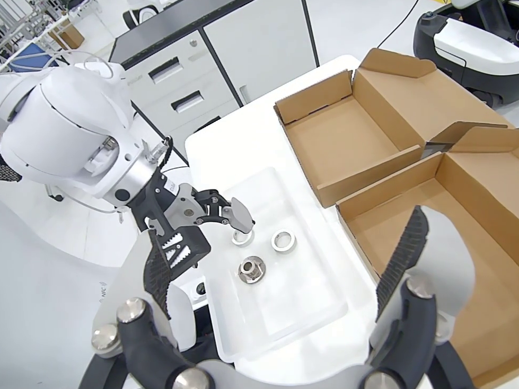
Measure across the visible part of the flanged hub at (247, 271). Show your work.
True span ≈ 5.5 cm
Edges: (239, 276), (264, 263)
Span in the image = √((264 - 239)² + (276 - 263)²) = 28 px
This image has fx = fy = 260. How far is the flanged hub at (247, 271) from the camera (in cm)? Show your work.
Distance from the camera = focal length × true span / span in the image = 260 × 5.5 / 28 = 51.1 cm
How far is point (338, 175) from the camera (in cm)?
56.3
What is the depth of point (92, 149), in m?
0.26
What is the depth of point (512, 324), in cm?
33.9
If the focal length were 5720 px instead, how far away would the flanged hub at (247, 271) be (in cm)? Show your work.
Distance from the camera = focal length × true span / span in the image = 5720 × 5.5 / 28 = 1123.6 cm
